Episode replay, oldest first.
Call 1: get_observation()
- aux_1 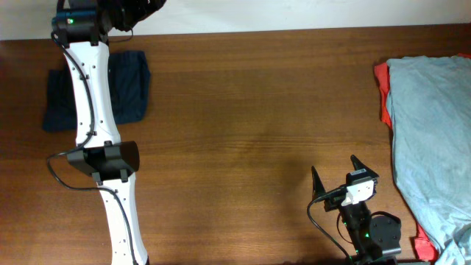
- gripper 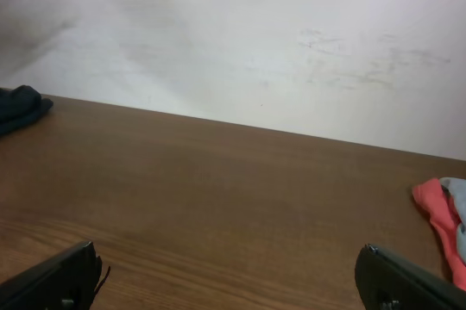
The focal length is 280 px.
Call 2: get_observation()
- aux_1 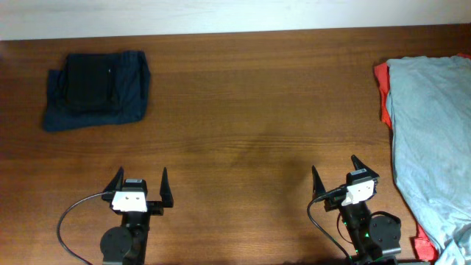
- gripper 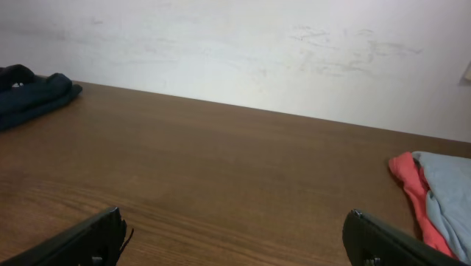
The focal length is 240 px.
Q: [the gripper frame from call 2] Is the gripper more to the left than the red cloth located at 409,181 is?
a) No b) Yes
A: b
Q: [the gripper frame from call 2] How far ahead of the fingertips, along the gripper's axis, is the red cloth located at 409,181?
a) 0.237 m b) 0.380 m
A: a
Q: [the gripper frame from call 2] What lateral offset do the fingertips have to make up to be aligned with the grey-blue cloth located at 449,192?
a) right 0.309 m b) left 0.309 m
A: a
